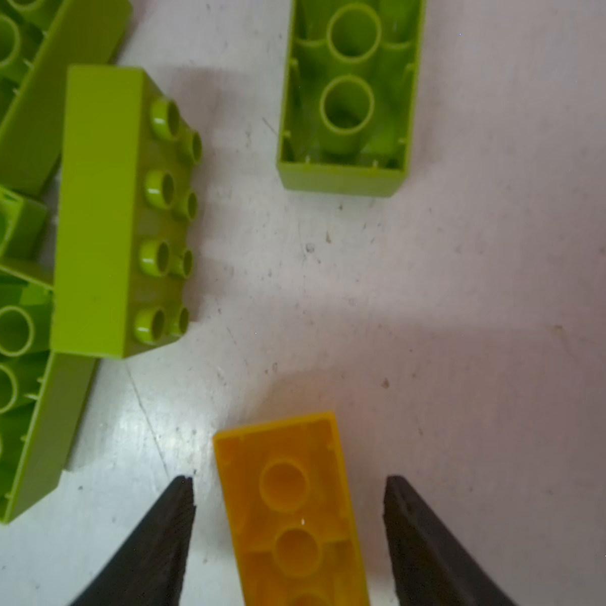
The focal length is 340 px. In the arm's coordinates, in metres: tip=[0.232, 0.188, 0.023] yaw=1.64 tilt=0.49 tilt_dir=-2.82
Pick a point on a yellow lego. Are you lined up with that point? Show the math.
Yellow lego: pixel (281, 461)
Going straight down, the gripper lands at: (279, 495)
Error right in the picture ≈ 0.002 m
Error up in the picture ≈ 0.013 m
Picture right, in the arm's axes = (cos(yaw), sin(yaw)) = (cos(1.64), sin(1.64)) = (-0.069, 0.998)
Picture up, in the arm's axes = (-sin(yaw), cos(yaw)) = (-0.998, -0.069)
Move = error right * picture right + error up * picture up = 0.002 * (-0.069, 0.998) + 0.013 * (-0.998, -0.069) = (-0.013, 0.001) m
New position = tip + move = (0.232, 0.188) + (-0.013, 0.001) = (0.219, 0.189) m
Length of the move = sqrt((-0.013)^2 + 0.001^2) = 0.013 m
Lined up (within 0.02 m)? 0.013 < 0.02, so yes
